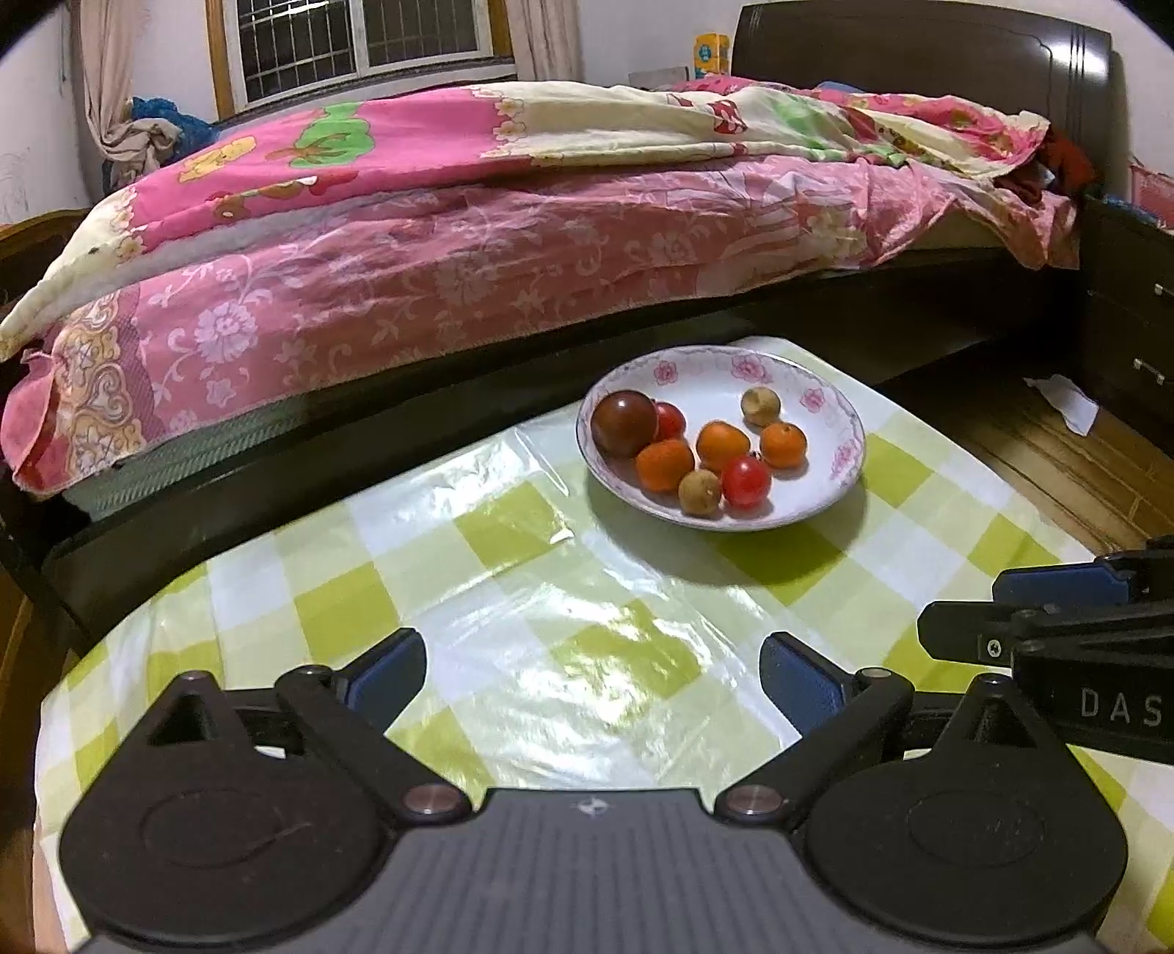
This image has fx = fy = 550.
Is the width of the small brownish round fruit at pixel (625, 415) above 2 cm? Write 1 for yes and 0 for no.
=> 1
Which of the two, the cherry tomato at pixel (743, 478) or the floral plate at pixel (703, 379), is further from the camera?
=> the floral plate
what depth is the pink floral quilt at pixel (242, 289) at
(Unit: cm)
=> 27.4 cm
